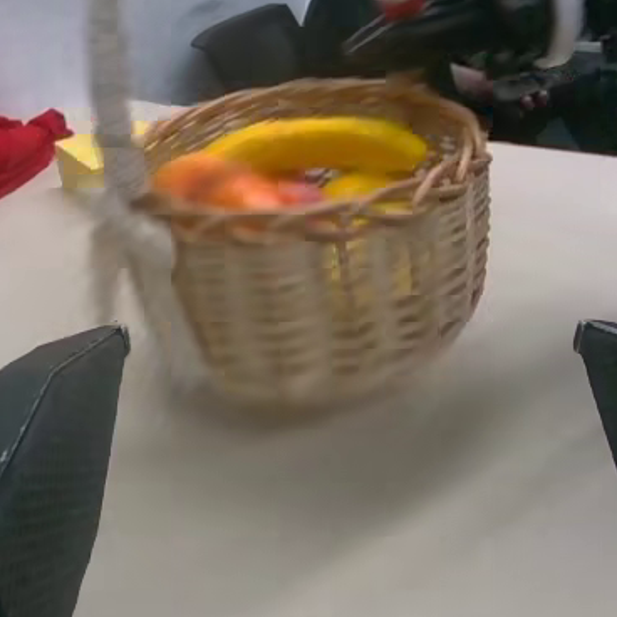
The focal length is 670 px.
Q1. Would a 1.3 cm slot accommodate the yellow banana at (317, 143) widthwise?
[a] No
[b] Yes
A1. a

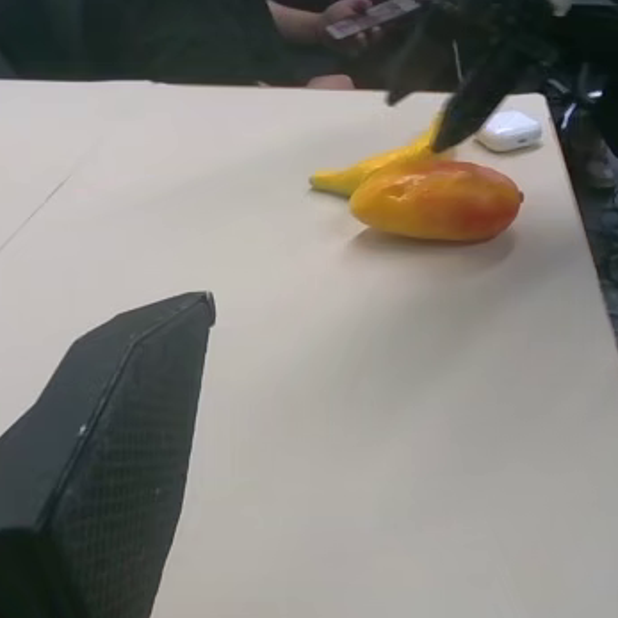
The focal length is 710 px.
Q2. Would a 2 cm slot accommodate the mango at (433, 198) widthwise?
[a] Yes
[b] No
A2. b

